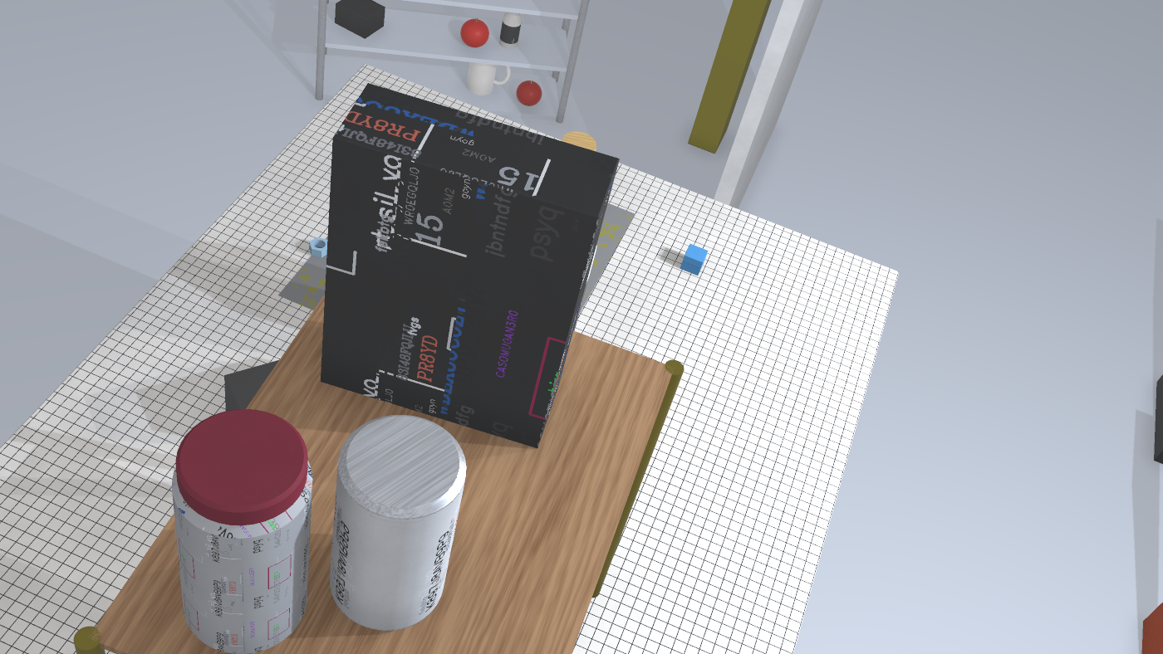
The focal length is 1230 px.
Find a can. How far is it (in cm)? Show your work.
Location: (395, 520)
Edges: (334, 518), (455, 527)
Size in the image = √((455 - 334)² + (527 - 518)²) = 121 px
Actual size ≈ 6.3 cm
Distance = focal length · actual size / size in the image = 1230 · 6.3 / 121 = 64.0 cm
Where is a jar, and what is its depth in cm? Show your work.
Location: (242, 529)
Edges: (176, 531), (309, 531)
Size in the image = 309 - 176 = 133 px
Actual size ≈ 6.4 cm
Distance = focal length · actual size / size in the image = 1230 · 6.4 / 133 = 59.2 cm
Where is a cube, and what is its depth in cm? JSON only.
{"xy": [694, 259], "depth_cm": 139.9}
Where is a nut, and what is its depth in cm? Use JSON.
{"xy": [318, 251], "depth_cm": 131.4}
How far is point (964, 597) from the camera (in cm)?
230.9
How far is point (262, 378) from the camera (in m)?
1.13
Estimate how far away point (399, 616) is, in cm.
68.7
